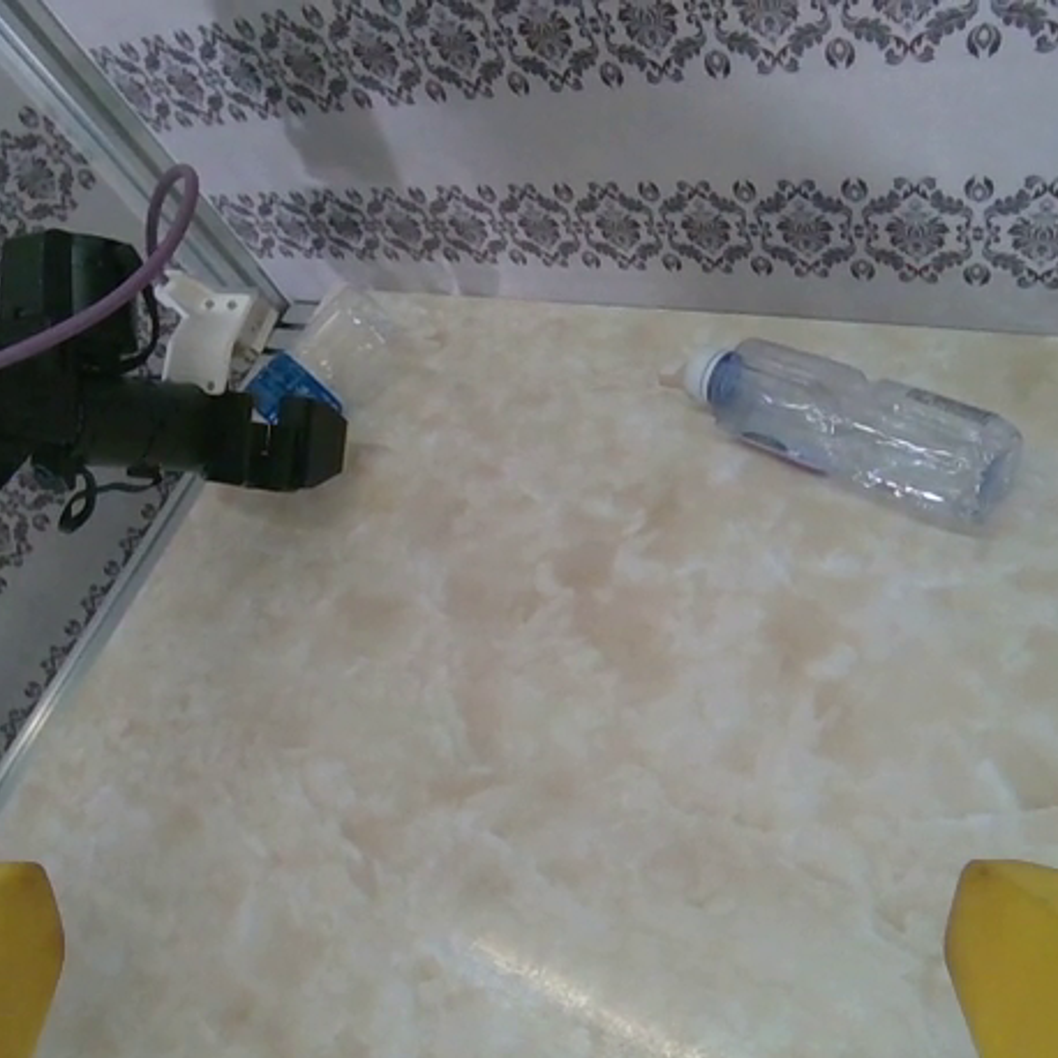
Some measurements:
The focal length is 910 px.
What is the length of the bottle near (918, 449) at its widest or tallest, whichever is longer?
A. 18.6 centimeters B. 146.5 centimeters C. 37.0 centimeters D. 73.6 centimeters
A
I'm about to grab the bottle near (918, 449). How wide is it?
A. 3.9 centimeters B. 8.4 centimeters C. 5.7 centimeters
C
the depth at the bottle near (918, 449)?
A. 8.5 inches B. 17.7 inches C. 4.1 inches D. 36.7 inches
B
